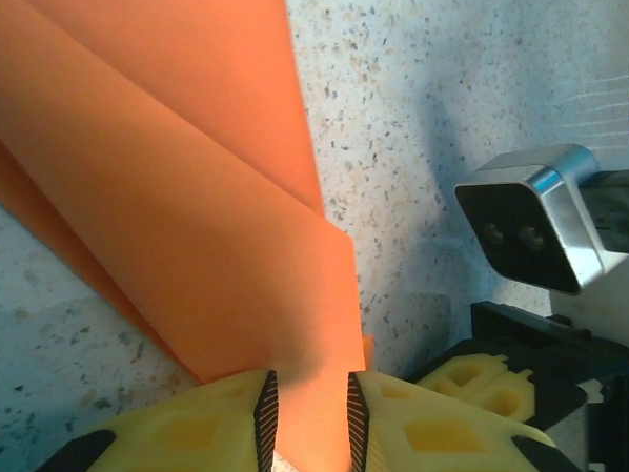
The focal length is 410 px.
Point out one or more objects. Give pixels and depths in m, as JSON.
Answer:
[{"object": "paper", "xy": [181, 187], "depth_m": 0.079}]

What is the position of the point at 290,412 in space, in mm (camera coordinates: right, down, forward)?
(-6, 46, 106)

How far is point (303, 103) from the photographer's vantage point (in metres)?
0.110

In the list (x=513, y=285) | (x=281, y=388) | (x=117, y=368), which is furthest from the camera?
(x=513, y=285)

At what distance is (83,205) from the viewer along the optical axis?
0.072 meters

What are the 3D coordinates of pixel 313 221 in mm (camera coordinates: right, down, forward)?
(0, -4, 99)

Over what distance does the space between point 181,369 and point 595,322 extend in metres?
0.142

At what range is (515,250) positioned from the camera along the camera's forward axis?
140 millimetres

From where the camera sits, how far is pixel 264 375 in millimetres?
84

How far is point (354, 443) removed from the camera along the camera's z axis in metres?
0.082

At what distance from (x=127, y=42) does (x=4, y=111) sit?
0.079ft

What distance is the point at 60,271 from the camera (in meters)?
0.071

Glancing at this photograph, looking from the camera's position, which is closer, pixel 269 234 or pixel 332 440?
pixel 269 234

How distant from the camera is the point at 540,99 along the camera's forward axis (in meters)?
0.251

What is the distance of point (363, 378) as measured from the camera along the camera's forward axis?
0.270ft

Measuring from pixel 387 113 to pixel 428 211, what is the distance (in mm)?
45

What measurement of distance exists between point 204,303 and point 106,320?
0.75 inches

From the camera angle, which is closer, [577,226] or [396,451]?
[396,451]
